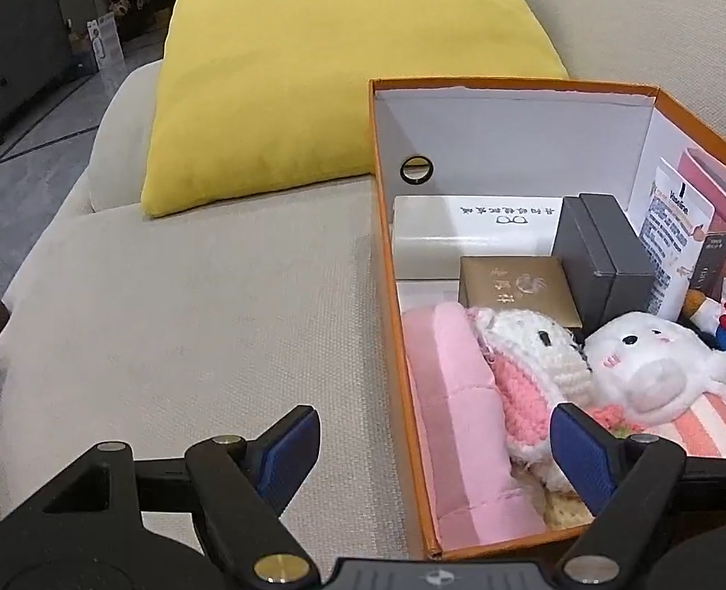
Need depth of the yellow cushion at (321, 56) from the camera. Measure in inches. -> It's 18.7 in away.
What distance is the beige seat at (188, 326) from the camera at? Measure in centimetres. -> I'd say 38.8 cm.
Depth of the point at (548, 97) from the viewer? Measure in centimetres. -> 32.9 cm, roughly.
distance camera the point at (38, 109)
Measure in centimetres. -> Maybe 236.7 cm.
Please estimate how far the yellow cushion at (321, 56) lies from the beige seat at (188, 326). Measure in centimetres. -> About 28.6 cm, straight-line.
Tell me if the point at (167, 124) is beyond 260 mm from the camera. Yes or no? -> yes
